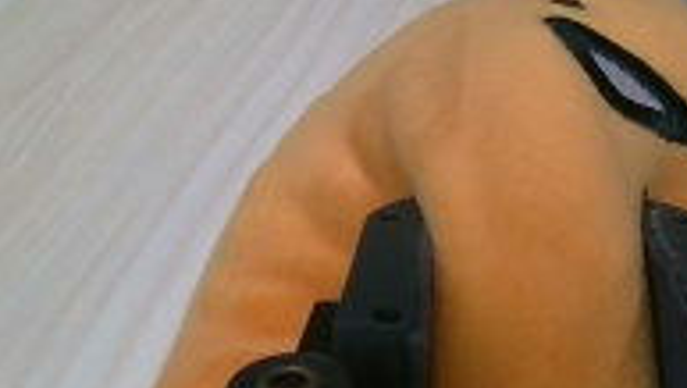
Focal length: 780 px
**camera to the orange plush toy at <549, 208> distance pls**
9.2cm

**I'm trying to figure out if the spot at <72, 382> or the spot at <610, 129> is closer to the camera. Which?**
The spot at <610, 129>

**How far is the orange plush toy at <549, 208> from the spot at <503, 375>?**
2.1cm

